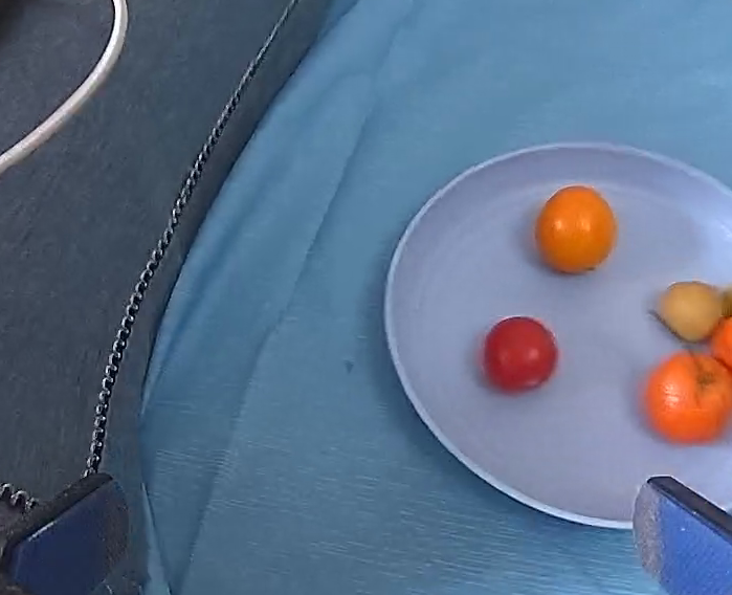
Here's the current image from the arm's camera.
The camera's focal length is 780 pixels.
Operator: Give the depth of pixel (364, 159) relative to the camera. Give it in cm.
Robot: Around 41.0 cm
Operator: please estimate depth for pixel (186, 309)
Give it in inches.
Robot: Around 13.9 in
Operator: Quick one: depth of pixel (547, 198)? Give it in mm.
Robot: Around 368 mm
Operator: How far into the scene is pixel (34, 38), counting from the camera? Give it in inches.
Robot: Around 9.9 in
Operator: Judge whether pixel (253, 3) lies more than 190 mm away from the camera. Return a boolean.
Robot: True
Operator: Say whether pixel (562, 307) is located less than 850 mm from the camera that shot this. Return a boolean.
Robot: True
